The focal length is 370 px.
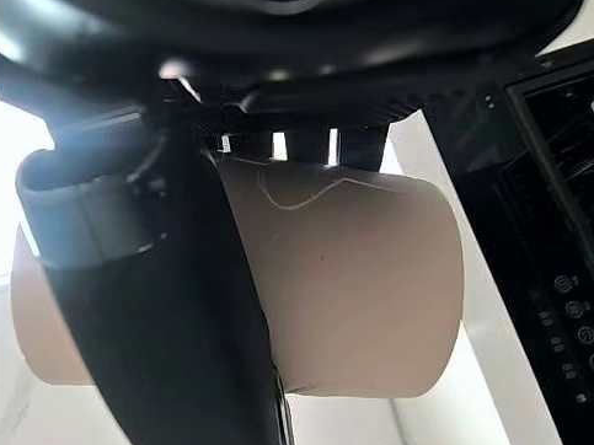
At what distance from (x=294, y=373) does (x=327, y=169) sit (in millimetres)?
51

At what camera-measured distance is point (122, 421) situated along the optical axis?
0.212ft

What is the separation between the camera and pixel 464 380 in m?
0.360

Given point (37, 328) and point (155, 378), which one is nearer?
point (155, 378)

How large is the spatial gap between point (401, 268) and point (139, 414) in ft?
0.213

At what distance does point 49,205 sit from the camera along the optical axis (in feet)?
0.166

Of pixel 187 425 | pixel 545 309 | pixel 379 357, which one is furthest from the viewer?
pixel 545 309

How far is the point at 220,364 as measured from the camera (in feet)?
0.214

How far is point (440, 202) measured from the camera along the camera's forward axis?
0.102 meters

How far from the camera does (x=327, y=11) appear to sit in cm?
4.8

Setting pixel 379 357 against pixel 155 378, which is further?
pixel 379 357

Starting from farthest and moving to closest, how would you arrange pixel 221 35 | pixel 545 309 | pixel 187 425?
pixel 545 309, pixel 187 425, pixel 221 35

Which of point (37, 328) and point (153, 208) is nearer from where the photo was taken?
point (153, 208)

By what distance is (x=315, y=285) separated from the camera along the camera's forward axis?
3.36 inches

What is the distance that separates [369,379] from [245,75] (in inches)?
2.90

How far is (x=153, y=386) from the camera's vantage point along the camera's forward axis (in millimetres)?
63

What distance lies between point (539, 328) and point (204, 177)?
1.291ft

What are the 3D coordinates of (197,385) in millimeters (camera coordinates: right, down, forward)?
(-18, 30, 65)

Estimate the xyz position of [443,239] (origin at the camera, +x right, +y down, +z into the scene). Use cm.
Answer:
(3.6, 0.4, 9.7)

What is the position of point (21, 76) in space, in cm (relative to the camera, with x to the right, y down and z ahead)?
(-3.9, -2.1, 5.0)

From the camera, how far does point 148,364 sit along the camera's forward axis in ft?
0.201

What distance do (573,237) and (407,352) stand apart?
0.373 metres

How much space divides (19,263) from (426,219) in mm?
100
